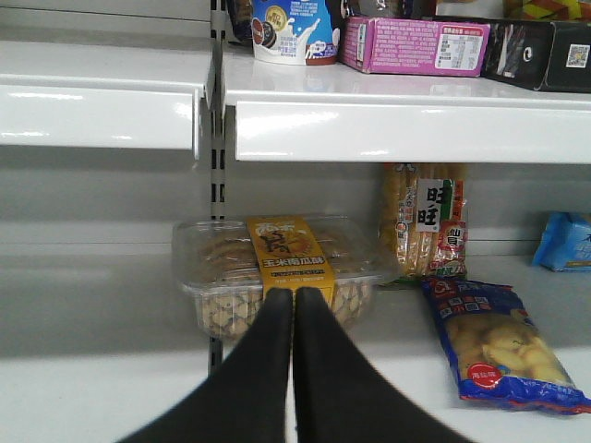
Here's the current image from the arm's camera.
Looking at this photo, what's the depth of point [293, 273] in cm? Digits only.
45
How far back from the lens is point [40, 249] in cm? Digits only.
62
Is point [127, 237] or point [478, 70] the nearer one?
point [478, 70]
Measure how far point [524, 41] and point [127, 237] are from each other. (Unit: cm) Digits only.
53
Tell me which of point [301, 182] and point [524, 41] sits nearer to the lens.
point [524, 41]
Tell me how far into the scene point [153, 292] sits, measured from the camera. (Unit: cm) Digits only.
57
